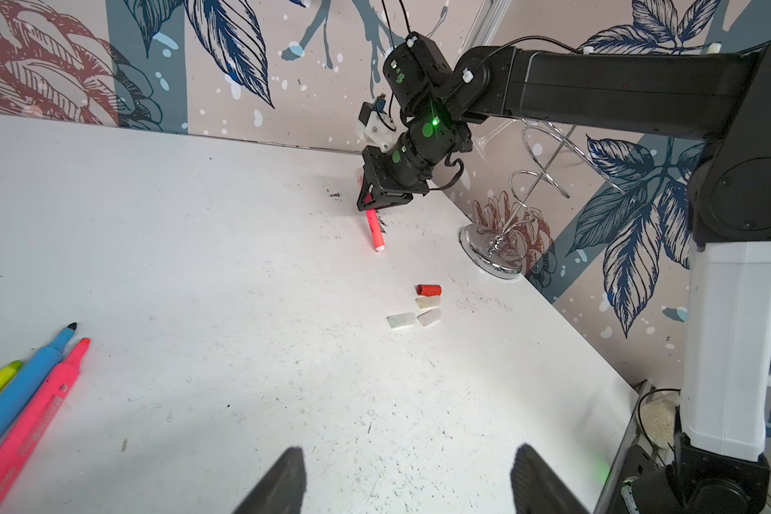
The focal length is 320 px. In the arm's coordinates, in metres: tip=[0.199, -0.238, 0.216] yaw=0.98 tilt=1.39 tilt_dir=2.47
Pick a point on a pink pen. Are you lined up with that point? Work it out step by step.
Pink pen: at (374, 232)
Going straight down, the gripper lands: below the picture
Error right in the picture: about 0.033 m
Error up in the picture: about 0.411 m
Picture right, in the arm's axes = (cos(yaw), sin(yaw)) = (cos(0.98), sin(0.98)) = (0.557, 0.830)
Picture up, in the arm's axes = (-sin(yaw), cos(yaw)) = (-0.830, 0.557)
Move = error right * picture right + error up * picture up = 0.033 * (0.557, 0.830) + 0.411 * (-0.830, 0.557) = (-0.323, 0.256) m
Target = tip + move = (0.199, -0.238) + (-0.323, 0.256) = (-0.124, 0.018) m
Distance to move = sqrt((-0.323)^2 + 0.256^2) = 0.412 m
Lined up (within 0.02 m)? 0.412 >= 0.02, so no
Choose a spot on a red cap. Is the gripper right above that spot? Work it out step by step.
Red cap: at (428, 290)
Going straight down, the gripper lands: below the picture
Error right in the picture: about 0.129 m
Error up in the picture: about 0.330 m
Picture right, in the arm's axes = (cos(yaw), sin(yaw)) = (cos(0.98), sin(0.98)) = (0.557, 0.830)
Picture up, in the arm's axes = (-sin(yaw), cos(yaw)) = (-0.830, 0.557)
Move = error right * picture right + error up * picture up = 0.129 * (0.557, 0.830) + 0.330 * (-0.830, 0.557) = (-0.202, 0.291) m
Target = tip + move = (0.199, -0.238) + (-0.202, 0.291) = (-0.003, 0.053) m
Distance to move = sqrt((-0.202)^2 + 0.291^2) = 0.354 m
Lined up (within 0.02 m)? 0.354 >= 0.02, so no
